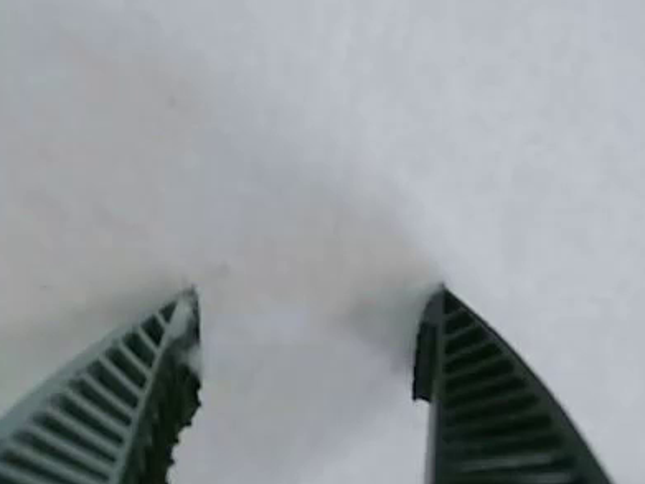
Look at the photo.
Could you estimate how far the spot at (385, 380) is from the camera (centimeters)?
15 centimeters or so.

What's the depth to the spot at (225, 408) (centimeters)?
Roughly 15 centimeters.

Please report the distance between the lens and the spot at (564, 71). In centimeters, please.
The spot at (564, 71) sits about 13 centimeters away.

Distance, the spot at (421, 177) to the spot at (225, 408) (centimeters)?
It comes to 6 centimeters.

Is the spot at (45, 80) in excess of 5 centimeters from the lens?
yes

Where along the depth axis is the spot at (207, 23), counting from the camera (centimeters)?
About 12 centimeters from the camera.

